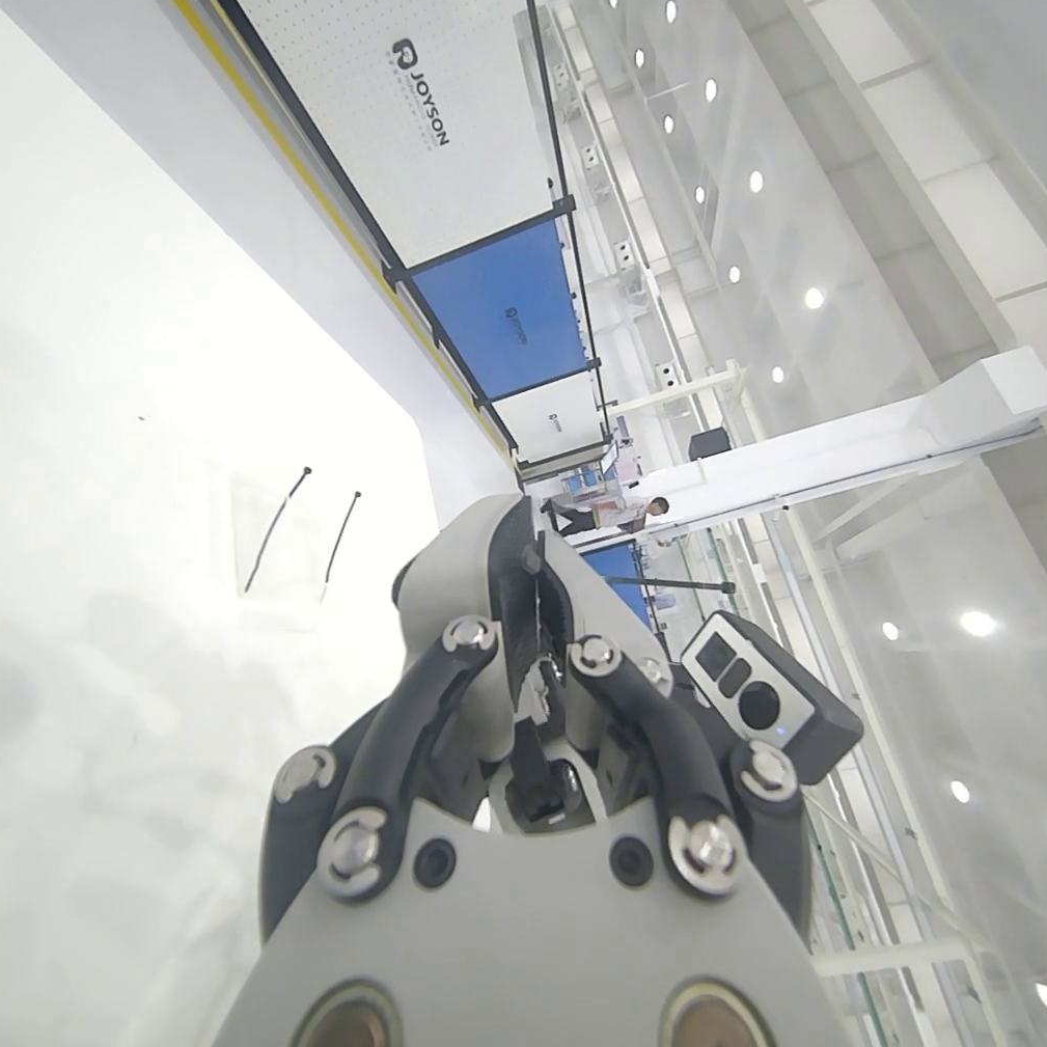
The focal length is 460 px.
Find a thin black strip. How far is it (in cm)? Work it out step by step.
Location: (563, 208)
Opposite edges: (410, 276), (574, 201)
Size in the image = sqrt((574 - 410)^2 + (276 - 201)^2) = 180 px
Actual size ≈ 77.6 cm
Depth = focal length * actual size / size in the image = 460 * 77.6 / 180 = 198.3 cm
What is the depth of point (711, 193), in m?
4.962
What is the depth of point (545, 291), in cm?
221.7
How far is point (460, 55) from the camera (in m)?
1.505
